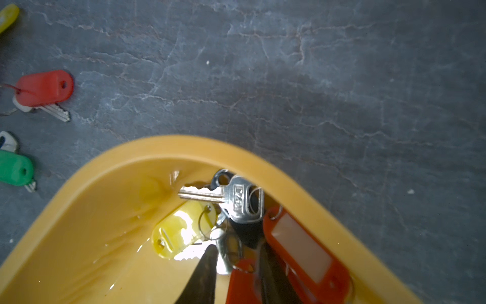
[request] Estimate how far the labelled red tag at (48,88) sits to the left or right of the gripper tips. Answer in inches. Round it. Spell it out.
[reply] left: six inches
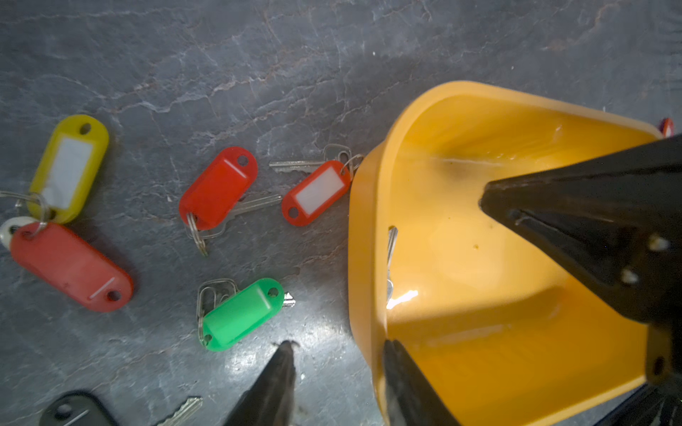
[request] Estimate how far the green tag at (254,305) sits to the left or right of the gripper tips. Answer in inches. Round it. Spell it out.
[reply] left: two inches
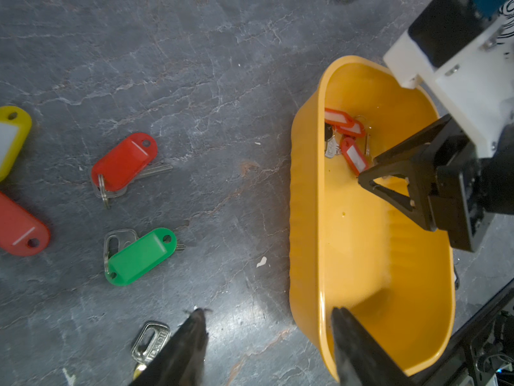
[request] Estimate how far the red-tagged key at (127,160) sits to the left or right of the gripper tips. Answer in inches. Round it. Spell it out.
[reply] left: four inches
